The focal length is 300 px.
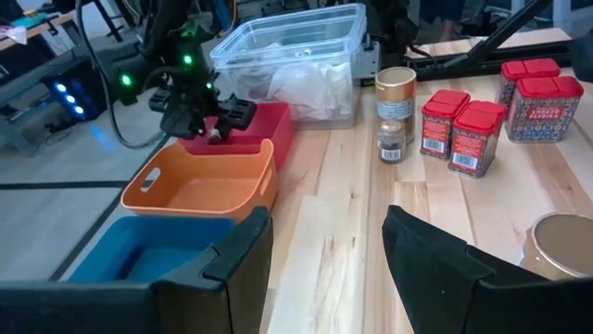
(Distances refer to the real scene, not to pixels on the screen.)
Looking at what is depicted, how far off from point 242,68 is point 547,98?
46.1 cm

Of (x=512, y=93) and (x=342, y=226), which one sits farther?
(x=512, y=93)

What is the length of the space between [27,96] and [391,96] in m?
4.08

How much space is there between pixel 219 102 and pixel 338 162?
0.731 feet

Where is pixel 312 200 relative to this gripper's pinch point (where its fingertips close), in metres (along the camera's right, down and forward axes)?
(0.010, 0.027, 0.338)

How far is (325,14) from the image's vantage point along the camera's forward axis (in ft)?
1.99

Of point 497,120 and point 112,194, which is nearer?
point 497,120

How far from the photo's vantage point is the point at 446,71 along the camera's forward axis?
24.40 inches

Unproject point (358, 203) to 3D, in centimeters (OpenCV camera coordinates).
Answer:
(8.3, 4.7, 42.4)

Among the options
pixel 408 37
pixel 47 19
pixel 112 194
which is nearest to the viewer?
pixel 408 37

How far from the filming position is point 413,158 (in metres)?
0.47

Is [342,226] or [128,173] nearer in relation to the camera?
[342,226]

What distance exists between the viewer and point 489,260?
0.215 feet

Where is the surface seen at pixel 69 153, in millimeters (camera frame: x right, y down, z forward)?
(-2099, -150, 2714)

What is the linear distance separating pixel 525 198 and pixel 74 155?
3242 millimetres

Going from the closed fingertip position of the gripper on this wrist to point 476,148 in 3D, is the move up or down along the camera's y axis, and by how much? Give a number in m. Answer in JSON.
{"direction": "up", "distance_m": 0.046}

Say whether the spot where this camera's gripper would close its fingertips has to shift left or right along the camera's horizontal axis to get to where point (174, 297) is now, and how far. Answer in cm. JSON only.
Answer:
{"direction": "left", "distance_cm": 2.6}

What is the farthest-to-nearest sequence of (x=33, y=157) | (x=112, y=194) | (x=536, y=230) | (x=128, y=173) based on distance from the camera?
(x=33, y=157)
(x=128, y=173)
(x=112, y=194)
(x=536, y=230)

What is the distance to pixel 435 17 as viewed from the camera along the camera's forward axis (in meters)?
2.32

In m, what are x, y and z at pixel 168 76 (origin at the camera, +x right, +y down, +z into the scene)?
(-0.185, -0.132, 0.423)

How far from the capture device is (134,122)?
9.572ft

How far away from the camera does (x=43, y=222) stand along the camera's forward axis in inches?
79.07

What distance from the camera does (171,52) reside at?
40.2 cm

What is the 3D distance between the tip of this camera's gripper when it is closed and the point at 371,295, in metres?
0.25

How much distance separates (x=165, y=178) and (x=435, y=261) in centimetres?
49.2

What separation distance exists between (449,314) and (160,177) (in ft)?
1.62

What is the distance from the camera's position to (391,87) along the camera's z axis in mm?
429
